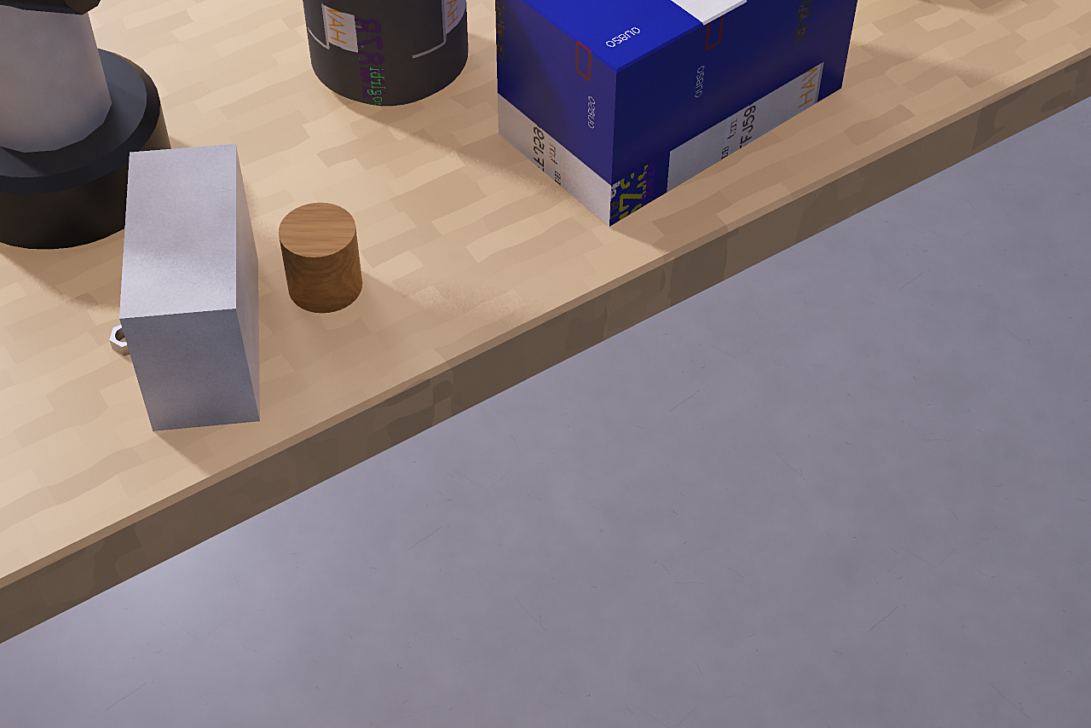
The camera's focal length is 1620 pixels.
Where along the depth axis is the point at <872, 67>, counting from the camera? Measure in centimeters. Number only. 64.5
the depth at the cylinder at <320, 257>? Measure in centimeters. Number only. 53.9
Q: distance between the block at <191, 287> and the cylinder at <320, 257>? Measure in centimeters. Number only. 5.8
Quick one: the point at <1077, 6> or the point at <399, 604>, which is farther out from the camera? point at <399, 604>
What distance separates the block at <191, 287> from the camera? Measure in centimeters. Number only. 49.3
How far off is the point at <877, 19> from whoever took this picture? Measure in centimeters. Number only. 66.5
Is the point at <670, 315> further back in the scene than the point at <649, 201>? yes
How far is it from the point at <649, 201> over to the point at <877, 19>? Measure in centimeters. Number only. 14.6
